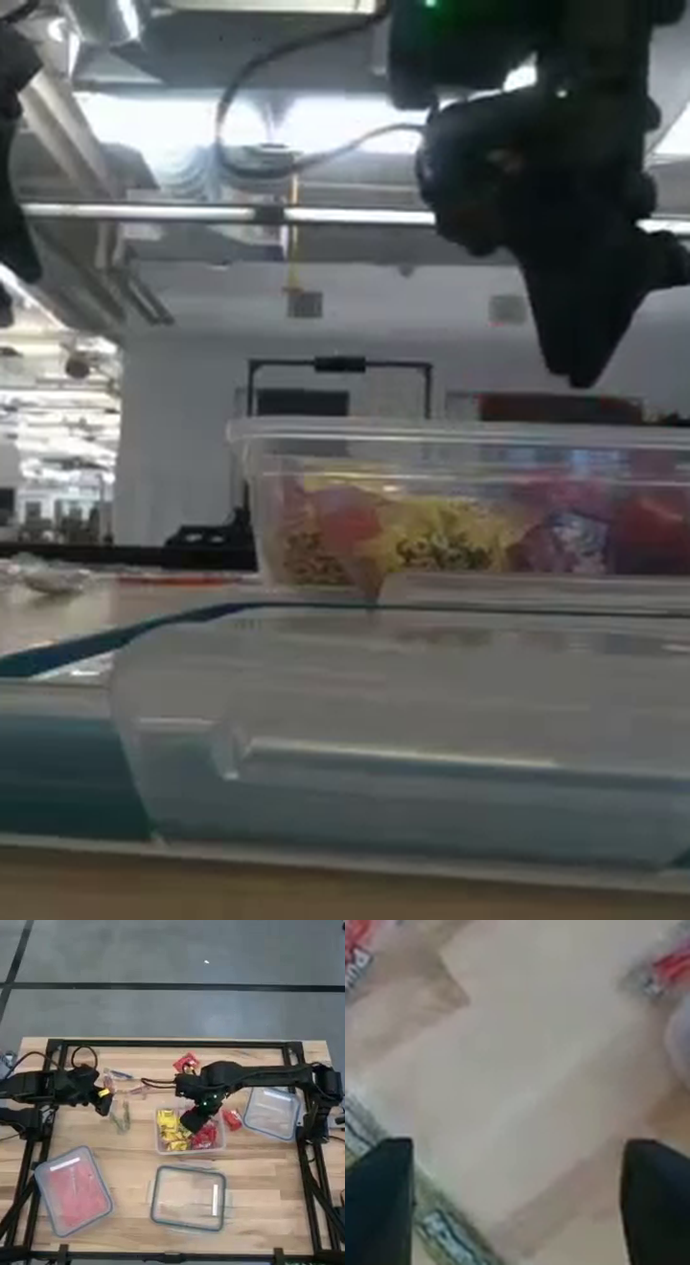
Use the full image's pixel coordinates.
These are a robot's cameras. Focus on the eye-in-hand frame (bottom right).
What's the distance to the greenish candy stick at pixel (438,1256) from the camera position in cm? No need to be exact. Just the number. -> 27
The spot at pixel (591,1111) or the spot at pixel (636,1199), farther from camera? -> spot at pixel (591,1111)
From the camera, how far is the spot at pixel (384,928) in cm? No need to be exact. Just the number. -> 30
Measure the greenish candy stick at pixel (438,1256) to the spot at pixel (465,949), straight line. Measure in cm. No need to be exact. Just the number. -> 12
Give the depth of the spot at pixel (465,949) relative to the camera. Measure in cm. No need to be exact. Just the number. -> 31
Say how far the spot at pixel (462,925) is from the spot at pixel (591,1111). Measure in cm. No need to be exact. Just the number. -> 9
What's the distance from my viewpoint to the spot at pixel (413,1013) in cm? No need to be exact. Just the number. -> 29
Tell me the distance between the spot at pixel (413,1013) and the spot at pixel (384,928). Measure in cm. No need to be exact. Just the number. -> 4
